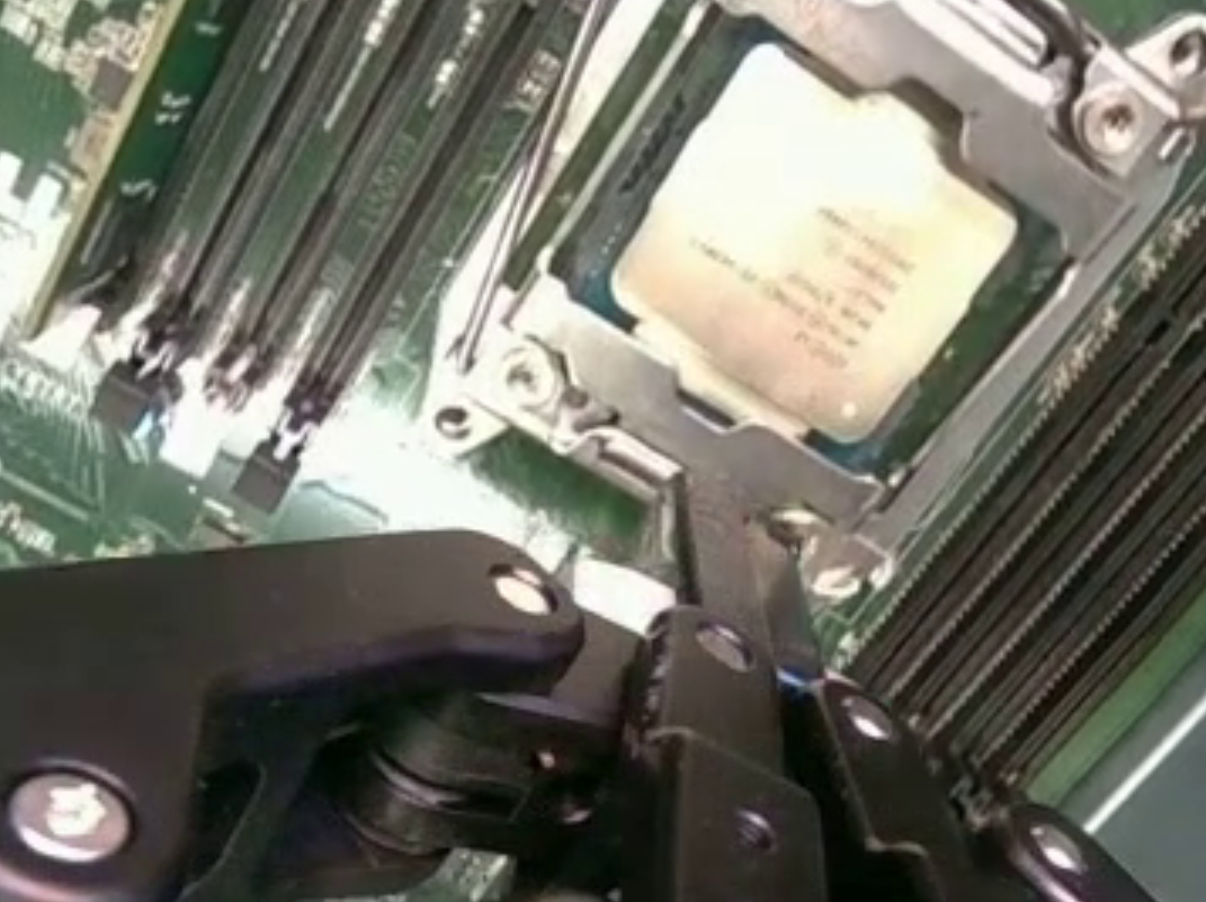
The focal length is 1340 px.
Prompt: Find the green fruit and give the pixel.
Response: Not visible.

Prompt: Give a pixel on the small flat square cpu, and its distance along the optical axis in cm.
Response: 825,248, 17.7 centimeters

